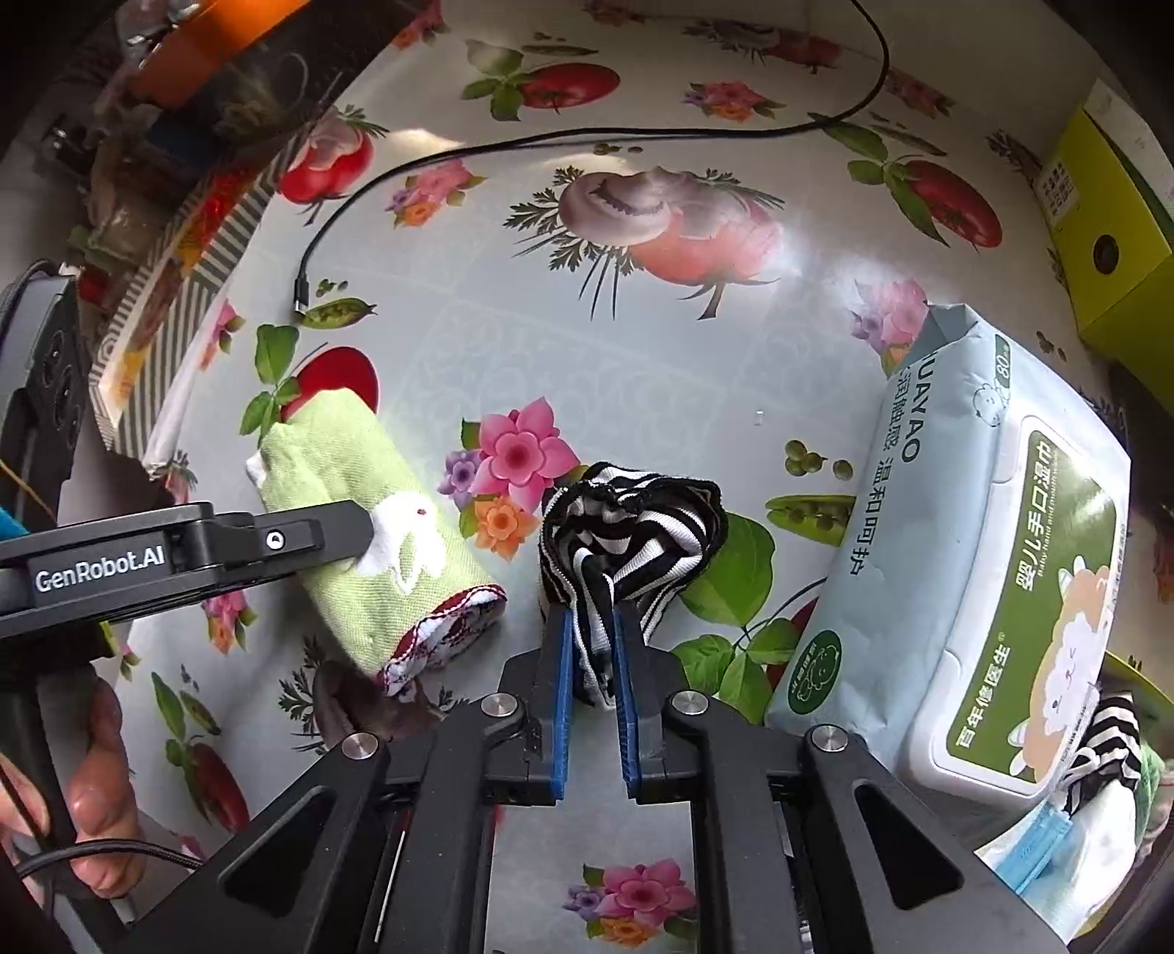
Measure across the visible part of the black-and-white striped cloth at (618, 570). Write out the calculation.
Physical size ≈ 4.4 cm
Opposite edges: (542, 520), (668, 604)
Size in pixels = √((668 - 542)² + (604 - 520)²) = 151 px
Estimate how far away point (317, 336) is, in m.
0.19
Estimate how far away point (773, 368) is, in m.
0.15
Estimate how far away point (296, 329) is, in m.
0.20
